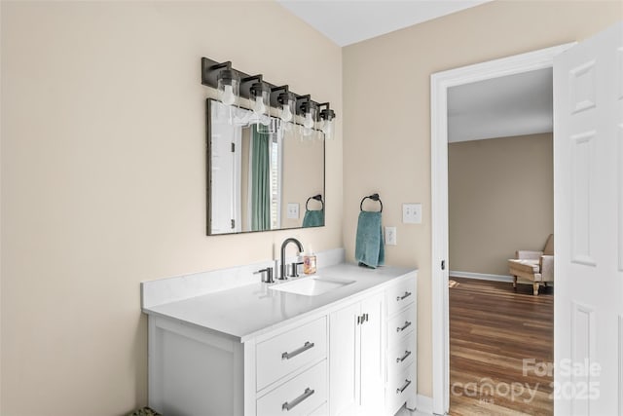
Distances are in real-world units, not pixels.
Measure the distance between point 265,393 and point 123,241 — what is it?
0.76 metres

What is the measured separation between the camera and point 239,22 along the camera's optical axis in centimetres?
193

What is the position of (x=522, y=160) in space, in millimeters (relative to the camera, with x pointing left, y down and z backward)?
(-3472, -786, -6285)

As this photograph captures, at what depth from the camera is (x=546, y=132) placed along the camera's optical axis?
6094 mm

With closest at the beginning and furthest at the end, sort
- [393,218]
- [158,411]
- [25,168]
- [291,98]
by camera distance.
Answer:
[25,168] < [158,411] < [291,98] < [393,218]

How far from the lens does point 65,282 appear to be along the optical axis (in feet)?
4.18

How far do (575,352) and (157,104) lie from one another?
219cm

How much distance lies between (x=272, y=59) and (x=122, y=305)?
1471mm

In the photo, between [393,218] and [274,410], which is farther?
[393,218]

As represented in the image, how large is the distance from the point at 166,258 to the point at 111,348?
1.26 ft

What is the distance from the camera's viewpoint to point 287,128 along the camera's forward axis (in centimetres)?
218

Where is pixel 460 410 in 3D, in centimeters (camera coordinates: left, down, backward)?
(-91, 123, -232)

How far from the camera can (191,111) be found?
1687mm

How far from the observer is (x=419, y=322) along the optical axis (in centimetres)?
239

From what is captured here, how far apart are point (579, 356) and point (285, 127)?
185cm

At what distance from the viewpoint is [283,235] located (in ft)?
7.23

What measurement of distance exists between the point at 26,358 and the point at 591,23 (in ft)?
8.96

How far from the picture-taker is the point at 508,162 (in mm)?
6402

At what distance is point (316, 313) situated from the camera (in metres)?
1.50

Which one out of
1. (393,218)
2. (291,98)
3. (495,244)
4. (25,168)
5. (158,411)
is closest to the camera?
(25,168)

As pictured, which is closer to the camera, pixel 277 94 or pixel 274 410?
pixel 274 410

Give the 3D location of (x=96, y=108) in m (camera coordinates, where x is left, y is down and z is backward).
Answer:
(0.76, -0.35, -1.36)
